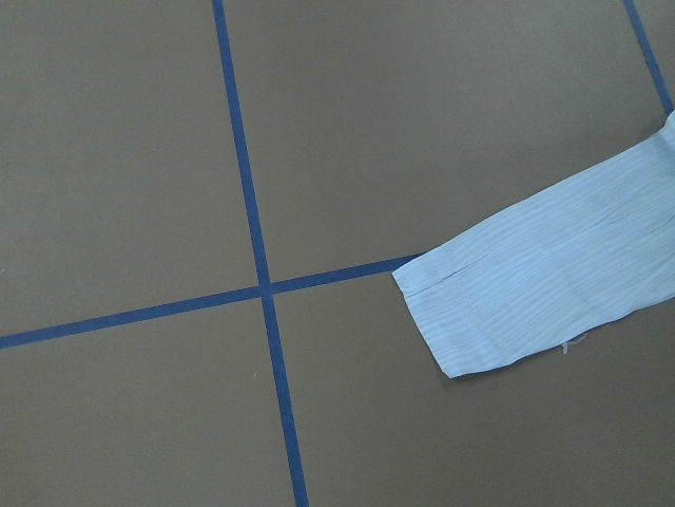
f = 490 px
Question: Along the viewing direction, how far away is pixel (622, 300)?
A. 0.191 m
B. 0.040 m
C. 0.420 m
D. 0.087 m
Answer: C

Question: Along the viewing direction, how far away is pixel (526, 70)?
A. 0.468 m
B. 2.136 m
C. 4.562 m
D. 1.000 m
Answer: A

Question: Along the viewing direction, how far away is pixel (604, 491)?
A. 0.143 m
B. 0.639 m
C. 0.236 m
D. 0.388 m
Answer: D

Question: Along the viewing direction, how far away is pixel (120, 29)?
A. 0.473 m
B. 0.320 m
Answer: A

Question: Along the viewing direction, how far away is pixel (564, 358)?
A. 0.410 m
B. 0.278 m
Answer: A

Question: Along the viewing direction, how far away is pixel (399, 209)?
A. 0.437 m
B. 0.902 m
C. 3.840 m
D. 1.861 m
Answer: A

